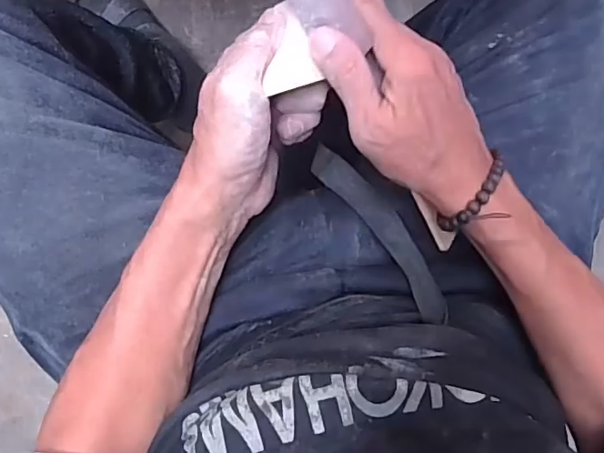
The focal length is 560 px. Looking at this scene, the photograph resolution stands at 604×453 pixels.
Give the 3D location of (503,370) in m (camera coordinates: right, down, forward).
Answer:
(0.123, 0.083, 0.314)

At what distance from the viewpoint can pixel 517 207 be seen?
32.2cm

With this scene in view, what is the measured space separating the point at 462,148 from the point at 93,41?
1.053 ft

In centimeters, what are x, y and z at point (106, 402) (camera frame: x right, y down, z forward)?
(-11.8, 10.7, 31.5)

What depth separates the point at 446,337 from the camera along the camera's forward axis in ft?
1.067

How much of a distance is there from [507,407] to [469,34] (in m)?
0.301

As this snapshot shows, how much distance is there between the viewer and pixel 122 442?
323 millimetres

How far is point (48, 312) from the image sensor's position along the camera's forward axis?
347mm

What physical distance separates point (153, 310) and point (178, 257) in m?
0.036

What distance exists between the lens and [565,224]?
0.415 meters

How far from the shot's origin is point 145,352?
323 millimetres

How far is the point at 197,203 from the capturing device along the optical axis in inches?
12.20

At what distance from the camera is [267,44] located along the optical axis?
303 millimetres

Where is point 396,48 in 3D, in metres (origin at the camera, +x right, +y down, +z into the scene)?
(0.054, -0.099, 0.297)

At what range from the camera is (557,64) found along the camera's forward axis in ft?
1.283

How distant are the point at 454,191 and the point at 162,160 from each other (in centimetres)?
18.9
